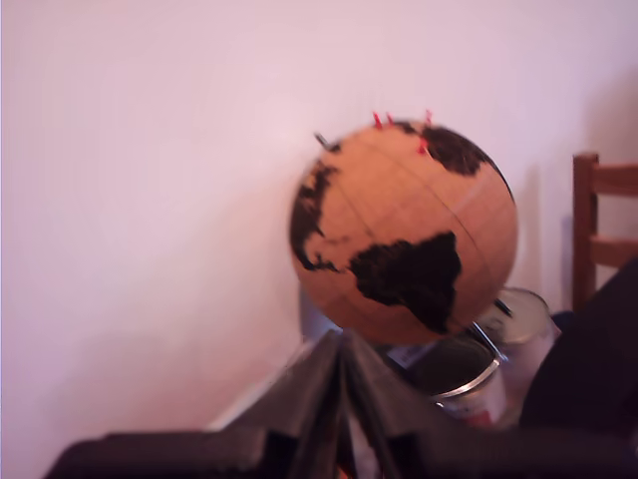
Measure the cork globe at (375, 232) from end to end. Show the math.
True size ≈ 22.5 cm
Edges: (289, 232), (516, 232)
Size in the image = 516 − 289 = 227 px
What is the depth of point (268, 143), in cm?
54.1
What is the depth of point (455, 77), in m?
0.673
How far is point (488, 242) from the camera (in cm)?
41.7
